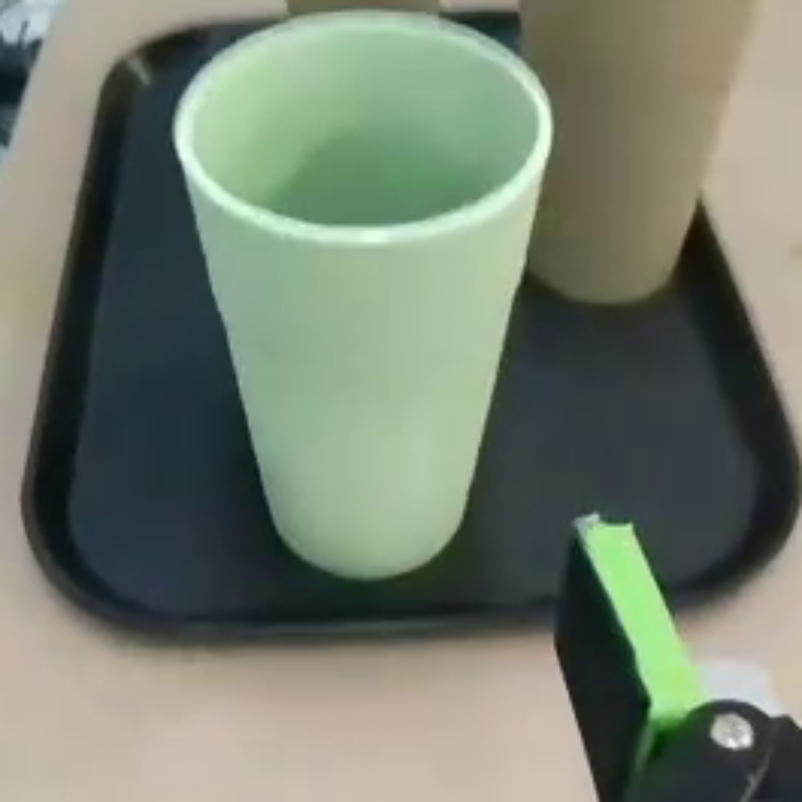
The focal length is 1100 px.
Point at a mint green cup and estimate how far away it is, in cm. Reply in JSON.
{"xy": [364, 279], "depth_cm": 22.9}
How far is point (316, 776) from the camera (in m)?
0.294
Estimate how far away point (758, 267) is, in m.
0.421
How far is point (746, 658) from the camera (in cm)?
30.3
